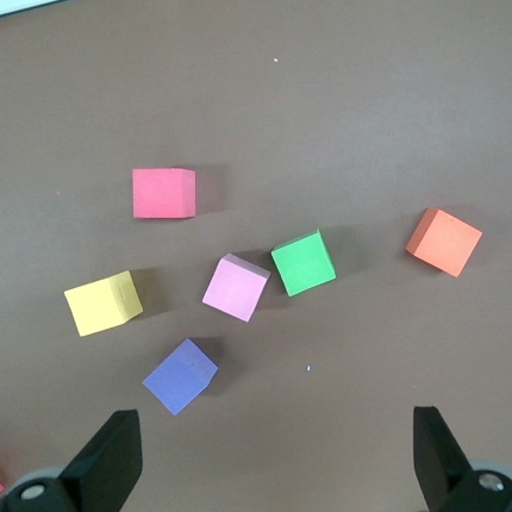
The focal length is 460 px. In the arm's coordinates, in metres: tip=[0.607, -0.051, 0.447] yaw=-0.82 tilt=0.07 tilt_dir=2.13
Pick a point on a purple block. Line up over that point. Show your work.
Purple block: pixel (187, 372)
Going straight down, the gripper lands at: (317, 264)
Gap right in the image ≈ -0.164 m
Gap up in the image ≈ -0.136 m
Image right, in the arm's axes = (cos(yaw), sin(yaw)) = (cos(-0.82), sin(-0.82)) = (0.682, -0.731)
Image up, in the arm's axes = (-sin(yaw), cos(yaw)) = (0.731, 0.682)
Move = gap right × image right + gap up × image up = -0.164 × (0.682, -0.731) + (-0.136) × (0.731, 0.682) = (-0.211, 0.027) m
New position = tip + move = (0.607, -0.051) + (-0.211, 0.027) = (0.396, -0.024) m
Length of the move = √((-0.211)² + 0.027²) = 0.213 m
Lined up before moving (within 0.02 m)? 0.213 ≥ 0.02, so no
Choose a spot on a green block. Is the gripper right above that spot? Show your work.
Green block: pixel (303, 261)
Going straight down, the gripper lands at: (317, 264)
Gap right in the image ≈ -0.016 m
Gap up in the image ≈ 0.004 m
Image right, in the arm's axes = (cos(yaw), sin(yaw)) = (cos(-0.82), sin(-0.82)) = (0.682, -0.731)
Image up, in the arm's axes = (-sin(yaw), cos(yaw)) = (0.731, 0.682)
Move = gap right × image right + gap up × image up = -0.016 × (0.682, -0.731) + 0.004 × (0.731, 0.682) = (-0.008, 0.014) m
New position = tip + move = (0.607, -0.051) + (-0.008, 0.014) = (0.599, -0.037) m
Length of the move = √((-0.008)² + 0.014²) = 0.016 m
Lined up (within 0.02 m)? 0.016 < 0.02, so yes
